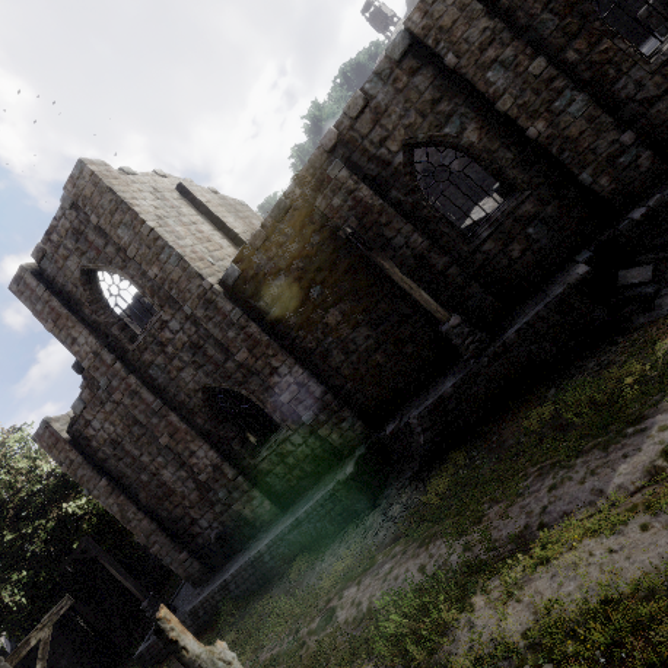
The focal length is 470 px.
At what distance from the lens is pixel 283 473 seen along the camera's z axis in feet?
53.3

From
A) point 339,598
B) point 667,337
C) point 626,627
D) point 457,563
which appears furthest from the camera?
point 339,598

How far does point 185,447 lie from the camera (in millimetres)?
16350

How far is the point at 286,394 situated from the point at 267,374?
0.90 meters

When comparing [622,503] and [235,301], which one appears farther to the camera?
[235,301]

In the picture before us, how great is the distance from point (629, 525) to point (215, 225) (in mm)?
17051

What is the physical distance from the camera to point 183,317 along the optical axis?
15396mm

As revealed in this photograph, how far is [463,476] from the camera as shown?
11.1 metres

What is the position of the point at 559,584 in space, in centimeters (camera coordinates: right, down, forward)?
(302, 342, 669)

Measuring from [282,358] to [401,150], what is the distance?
22.7 feet

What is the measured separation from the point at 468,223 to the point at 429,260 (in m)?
8.80

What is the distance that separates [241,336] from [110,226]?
5.67 meters

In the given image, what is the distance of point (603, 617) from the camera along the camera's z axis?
592cm

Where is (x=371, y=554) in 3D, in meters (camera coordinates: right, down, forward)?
(0.84, 5.39, 11.47)

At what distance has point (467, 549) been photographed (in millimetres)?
8845

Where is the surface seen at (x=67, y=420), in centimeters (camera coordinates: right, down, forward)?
(-1111, 360, 1824)

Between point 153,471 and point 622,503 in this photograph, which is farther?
point 153,471

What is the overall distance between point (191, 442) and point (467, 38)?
14.5 meters

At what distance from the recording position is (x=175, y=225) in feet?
54.4

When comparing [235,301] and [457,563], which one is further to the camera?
[235,301]

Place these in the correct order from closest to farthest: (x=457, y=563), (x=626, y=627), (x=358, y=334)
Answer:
(x=626, y=627) < (x=457, y=563) < (x=358, y=334)

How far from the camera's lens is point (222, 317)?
582 inches

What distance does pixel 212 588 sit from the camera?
15965 millimetres
